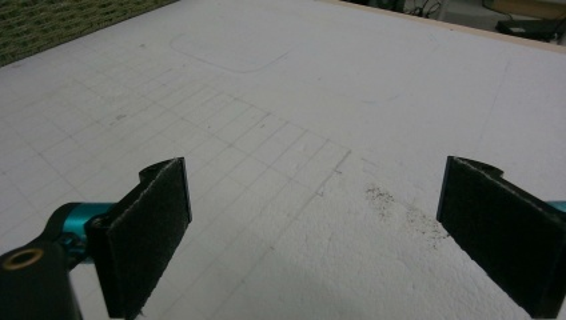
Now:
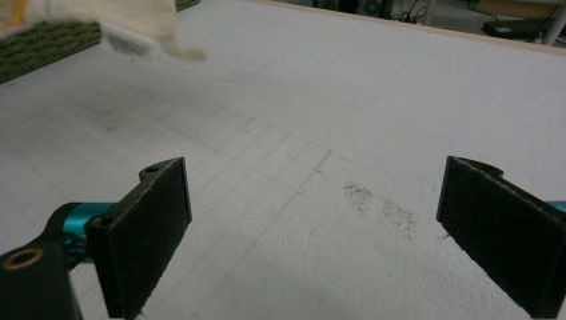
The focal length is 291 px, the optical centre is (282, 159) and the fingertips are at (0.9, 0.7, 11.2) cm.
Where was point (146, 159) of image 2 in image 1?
[157, 150]
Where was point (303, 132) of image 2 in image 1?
[322, 129]
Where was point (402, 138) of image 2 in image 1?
[426, 140]
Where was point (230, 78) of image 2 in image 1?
[244, 68]
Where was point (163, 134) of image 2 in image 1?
[175, 124]
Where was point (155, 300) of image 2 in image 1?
[166, 303]
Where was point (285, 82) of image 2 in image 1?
[301, 75]
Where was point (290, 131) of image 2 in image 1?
[308, 127]
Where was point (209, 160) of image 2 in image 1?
[223, 155]
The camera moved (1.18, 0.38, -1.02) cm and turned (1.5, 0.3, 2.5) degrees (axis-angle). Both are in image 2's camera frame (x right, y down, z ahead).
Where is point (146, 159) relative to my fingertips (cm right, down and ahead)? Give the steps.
Match in image 1: (157, 150)
Lens distortion: small
With the camera's turn undone = (157, 150) rotated by (-1.5, -0.3, -2.5) degrees = (155, 163)
Disparity in x = 155 - 146 = 9 px, too small to triangulate
Depth ~ 23.3 cm
Right of the camera = (x - centre x) * depth / focal length = (146 - 282) * 23.3 / 291 = -10.9 cm
Down from the camera = (y - centre y) * depth / focal length = (159 - 159) * 23.3 / 291 = 0.0 cm
Offset = (right, down, depth) - fingertips = (-10.9, 0.0, 23.3) - (0.9, 0.7, 11.2) = (-11.8, -0.7, 12.1) cm
Would closing now pinch that exact spot? no
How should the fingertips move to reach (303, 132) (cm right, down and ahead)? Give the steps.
Match in image 1: (322, 129)
Lens distortion: small
With the camera's turn undone = (322, 129) rotated by (-1.5, -0.3, -2.5) degrees = (319, 135)
Disparity in x = 319 - 303 = 16 px
Pixels from centre = 319 - 282 = 37 px
Depth = (focal length * move right - pixels from centre * move ahead) / disparity = (291 * 1.18 - 37 * (-1.02)) / 16 = (343.38 - (-37.74)) / 16 = 381.12 / 16 = 23.8 cm
Right of the camera = (x - centre x) * depth / focal length = (303 - 282) * 23.8 / 291 = 1.7 cm
Down from the camera = (y - centre y) * depth / focal length = (132 - 159) * 23.8 / 291 = -2.2 cm
Offset = (right, down, depth) - fingertips = (1.7, -2.2, 23.8) - (0.9, 0.7, 11.2) = (0.8, -2.9, 12.6) cm
Would closing now pinch that exact spot? no
